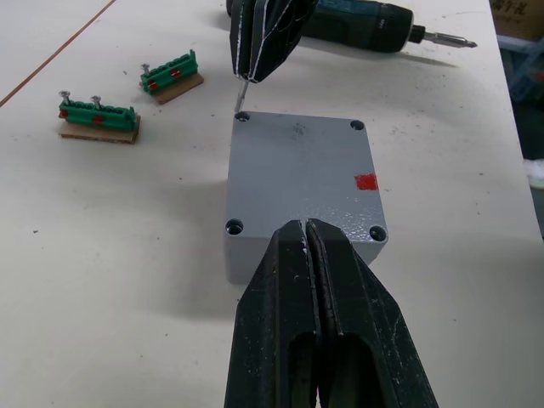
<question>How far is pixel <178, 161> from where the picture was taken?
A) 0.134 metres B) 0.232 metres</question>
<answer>B)</answer>
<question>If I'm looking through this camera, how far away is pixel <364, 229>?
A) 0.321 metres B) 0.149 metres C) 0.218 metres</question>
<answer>B)</answer>
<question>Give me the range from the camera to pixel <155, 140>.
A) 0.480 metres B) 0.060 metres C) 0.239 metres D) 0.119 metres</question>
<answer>C)</answer>
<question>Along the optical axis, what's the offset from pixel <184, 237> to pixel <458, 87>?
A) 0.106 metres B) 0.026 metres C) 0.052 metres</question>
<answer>A)</answer>
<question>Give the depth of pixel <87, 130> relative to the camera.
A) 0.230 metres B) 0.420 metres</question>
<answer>A)</answer>
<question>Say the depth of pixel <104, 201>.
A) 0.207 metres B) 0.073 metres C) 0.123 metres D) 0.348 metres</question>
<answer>A)</answer>
